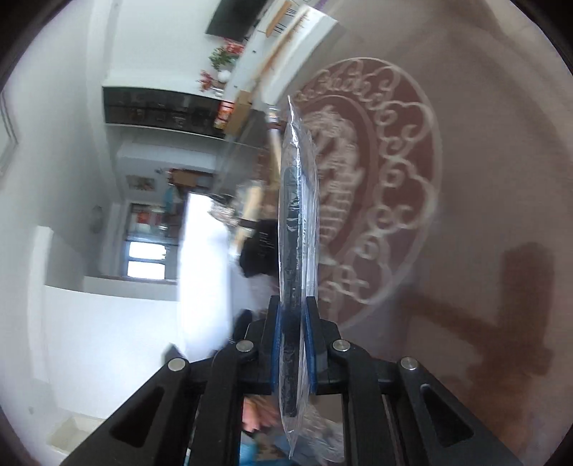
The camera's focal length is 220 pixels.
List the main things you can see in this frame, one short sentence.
I can see a two-fingered gripper, a thin item in clear plastic, a brown surface with a scrollwork pattern, flowers, white walls and a bright window-like opening.
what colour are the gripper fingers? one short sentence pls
The gripper fingers are black.
Which sits in front relative to the camera, point 105,209 or the spot at pixel 292,222?
spot at pixel 292,222
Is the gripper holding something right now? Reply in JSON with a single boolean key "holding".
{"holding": true}
